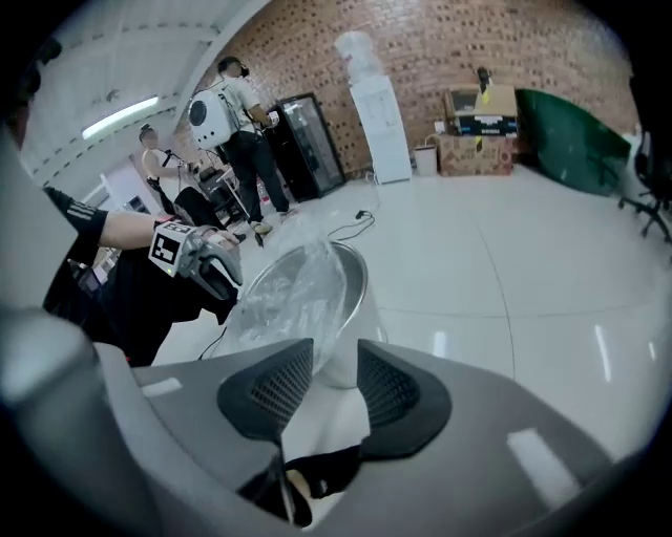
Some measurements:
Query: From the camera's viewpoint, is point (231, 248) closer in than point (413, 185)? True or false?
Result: true
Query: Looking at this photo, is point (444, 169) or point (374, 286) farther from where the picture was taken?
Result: point (444, 169)
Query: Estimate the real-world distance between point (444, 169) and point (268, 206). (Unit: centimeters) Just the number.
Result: 196.6
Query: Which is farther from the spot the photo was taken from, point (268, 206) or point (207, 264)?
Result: point (268, 206)
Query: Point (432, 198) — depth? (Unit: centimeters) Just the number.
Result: 88.8
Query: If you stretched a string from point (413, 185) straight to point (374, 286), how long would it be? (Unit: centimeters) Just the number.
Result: 101.3
